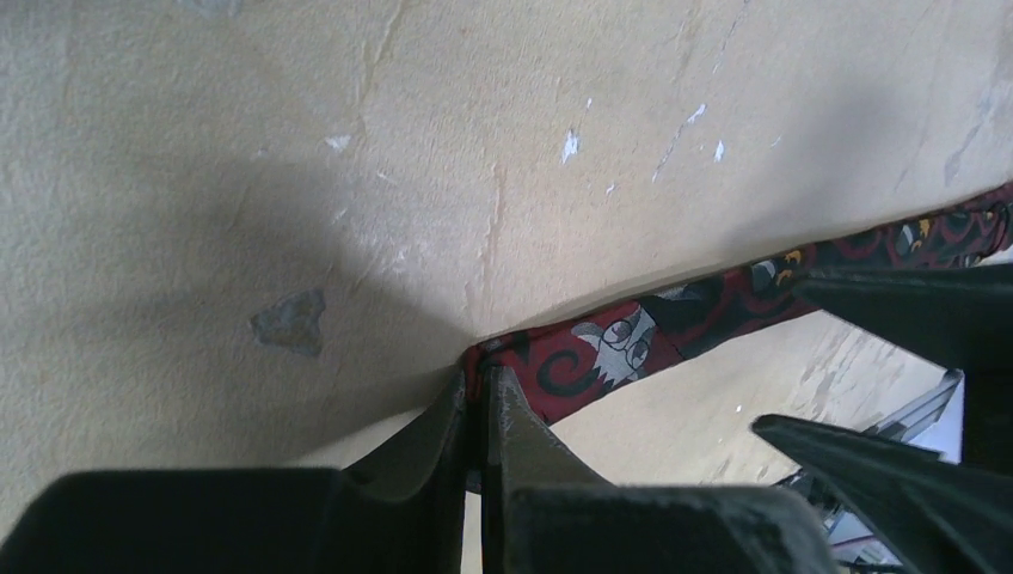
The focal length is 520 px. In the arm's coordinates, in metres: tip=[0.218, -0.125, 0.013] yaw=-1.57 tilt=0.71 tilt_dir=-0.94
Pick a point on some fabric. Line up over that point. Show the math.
Fabric: pixel (575, 359)
Where the gripper would land: (473, 366)
Offset right in the picture: about 0.036 m
Offset up in the picture: about -0.007 m
Picture right, in the arm's axes = (cos(yaw), sin(yaw)) = (cos(-1.57), sin(-1.57)) = (0.001, -1.000)
Picture up, in the arm's axes = (-sin(yaw), cos(yaw)) = (1.000, 0.001)
Move = offset right * picture right + offset up * picture up = 0.036 * (0.001, -1.000) + (-0.007) * (1.000, 0.001) = (-0.007, -0.036) m
Goal = tip + move = (0.218, -0.125) + (-0.007, -0.036) = (0.211, -0.161) m
Length of the move = sqrt((-0.007)^2 + (-0.036)^2) = 0.037 m
Lined up before the move (within 0.02 m)? 0.037 >= 0.02, so no
